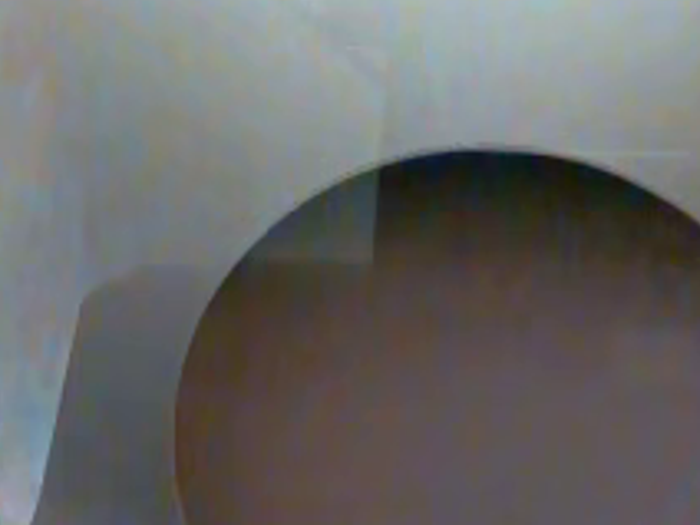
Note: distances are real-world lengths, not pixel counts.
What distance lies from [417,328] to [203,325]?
15 millimetres

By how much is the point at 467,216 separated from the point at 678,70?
1.7cm

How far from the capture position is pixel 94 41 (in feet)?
0.243

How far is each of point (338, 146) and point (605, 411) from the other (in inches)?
1.03

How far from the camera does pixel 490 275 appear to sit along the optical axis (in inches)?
2.92

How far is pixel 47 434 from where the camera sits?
0.080 meters

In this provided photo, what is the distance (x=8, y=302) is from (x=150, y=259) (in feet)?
0.035

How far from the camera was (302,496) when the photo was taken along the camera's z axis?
0.260 feet

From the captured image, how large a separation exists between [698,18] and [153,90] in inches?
1.40

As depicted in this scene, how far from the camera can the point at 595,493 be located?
7.6 centimetres

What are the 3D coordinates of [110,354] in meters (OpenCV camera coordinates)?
(-0.017, 0.007, 0.079)

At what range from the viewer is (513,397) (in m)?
0.075

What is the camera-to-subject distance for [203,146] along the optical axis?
0.244 ft

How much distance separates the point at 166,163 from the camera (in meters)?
0.075

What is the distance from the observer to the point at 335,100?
0.072 m

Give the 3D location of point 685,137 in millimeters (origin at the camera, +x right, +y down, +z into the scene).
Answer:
(22, -8, 70)

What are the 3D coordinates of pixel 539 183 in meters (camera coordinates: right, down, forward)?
(0.013, -0.005, 0.072)
